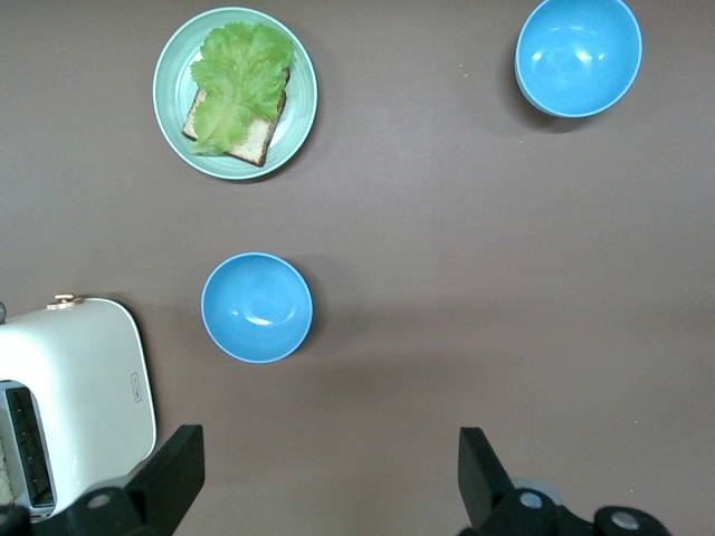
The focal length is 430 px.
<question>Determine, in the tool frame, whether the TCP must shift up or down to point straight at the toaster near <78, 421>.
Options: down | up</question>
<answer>down</answer>
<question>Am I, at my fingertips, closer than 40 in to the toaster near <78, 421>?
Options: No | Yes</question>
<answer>Yes</answer>
